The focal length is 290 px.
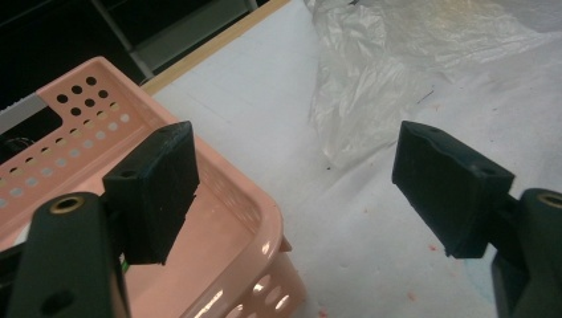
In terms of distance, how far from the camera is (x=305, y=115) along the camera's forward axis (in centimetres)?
25.9

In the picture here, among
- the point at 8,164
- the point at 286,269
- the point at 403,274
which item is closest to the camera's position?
the point at 286,269

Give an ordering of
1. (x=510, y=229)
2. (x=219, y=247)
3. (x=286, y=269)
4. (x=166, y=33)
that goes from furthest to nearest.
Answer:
(x=166, y=33), (x=219, y=247), (x=286, y=269), (x=510, y=229)

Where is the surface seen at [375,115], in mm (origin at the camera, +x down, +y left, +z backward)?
(-35, -76, -232)

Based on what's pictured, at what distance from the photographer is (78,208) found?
6.7cm

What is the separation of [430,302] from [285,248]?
0.273 feet

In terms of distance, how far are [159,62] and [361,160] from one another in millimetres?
1649

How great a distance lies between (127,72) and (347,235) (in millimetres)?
1661

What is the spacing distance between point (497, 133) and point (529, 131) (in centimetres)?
1.7

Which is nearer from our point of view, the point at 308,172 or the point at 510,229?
the point at 510,229

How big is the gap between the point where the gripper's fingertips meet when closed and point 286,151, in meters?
0.128

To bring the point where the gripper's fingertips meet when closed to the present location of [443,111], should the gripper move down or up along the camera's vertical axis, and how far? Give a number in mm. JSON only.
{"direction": "up", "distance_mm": 31}

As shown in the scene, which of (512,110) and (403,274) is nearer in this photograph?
(403,274)

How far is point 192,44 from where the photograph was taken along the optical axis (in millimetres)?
1675

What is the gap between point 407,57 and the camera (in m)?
0.259

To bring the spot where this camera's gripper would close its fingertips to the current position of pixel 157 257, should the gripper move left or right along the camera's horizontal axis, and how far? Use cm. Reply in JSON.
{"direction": "left", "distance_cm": 3.8}

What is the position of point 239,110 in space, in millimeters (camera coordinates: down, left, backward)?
(-50, 43, -295)

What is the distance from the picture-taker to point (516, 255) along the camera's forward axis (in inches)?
2.59

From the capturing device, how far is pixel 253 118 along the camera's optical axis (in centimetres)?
27.9

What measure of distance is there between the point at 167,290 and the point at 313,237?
99 mm

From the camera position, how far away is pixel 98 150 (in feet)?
0.989

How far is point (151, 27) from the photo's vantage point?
148.9 centimetres

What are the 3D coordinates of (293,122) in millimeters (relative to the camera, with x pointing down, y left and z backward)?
(-33, -11, -257)

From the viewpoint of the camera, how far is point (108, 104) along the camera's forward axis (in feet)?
0.952

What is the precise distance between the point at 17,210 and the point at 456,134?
15.41 inches

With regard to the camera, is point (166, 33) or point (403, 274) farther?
point (166, 33)

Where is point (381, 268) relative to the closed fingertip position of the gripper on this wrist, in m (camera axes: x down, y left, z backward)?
(0.064, -0.050, -0.048)
